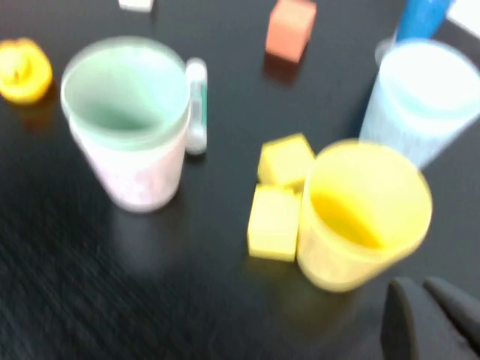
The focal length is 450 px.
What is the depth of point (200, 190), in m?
0.387
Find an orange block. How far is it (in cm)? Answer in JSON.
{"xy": [292, 16], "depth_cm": 44.6}
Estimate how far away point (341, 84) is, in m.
0.461
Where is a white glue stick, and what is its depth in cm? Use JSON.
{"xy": [196, 65], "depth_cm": 41.0}
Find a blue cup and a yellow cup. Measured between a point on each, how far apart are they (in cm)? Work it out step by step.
Blue cup: pixel (424, 15), depth: about 40.3 cm
Yellow cup: pixel (365, 213), depth: about 35.3 cm
Offset across the image: about 18.4 cm
Depth offset = 40.3 - 35.3 = 5.0 cm
Distance = sqrt(offset across the image^2 + depth offset^2) = sqrt(18.4^2 + 5.0^2) = 19.1 cm
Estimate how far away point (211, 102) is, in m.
0.438
